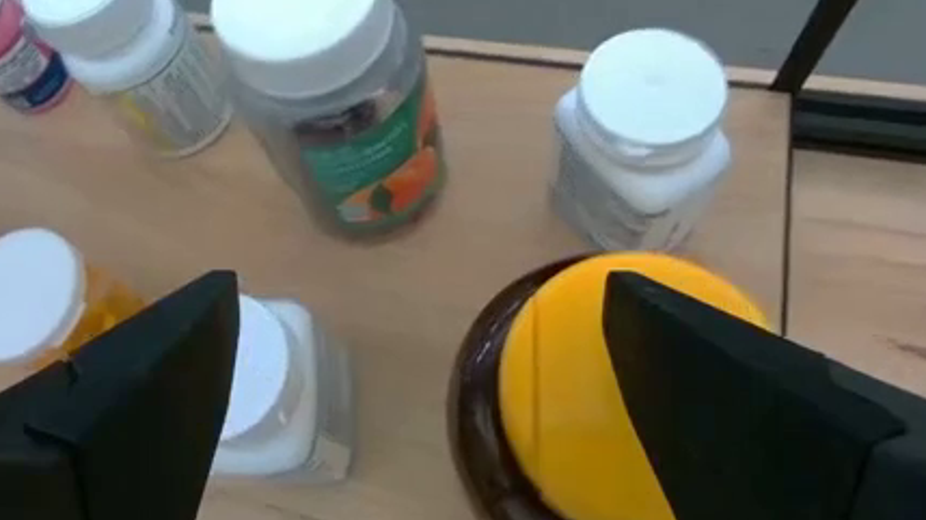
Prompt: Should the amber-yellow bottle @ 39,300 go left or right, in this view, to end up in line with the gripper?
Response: Right.

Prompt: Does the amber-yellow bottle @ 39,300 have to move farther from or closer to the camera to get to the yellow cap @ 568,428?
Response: Closer.

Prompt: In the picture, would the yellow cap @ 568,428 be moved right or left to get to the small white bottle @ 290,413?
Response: Left.

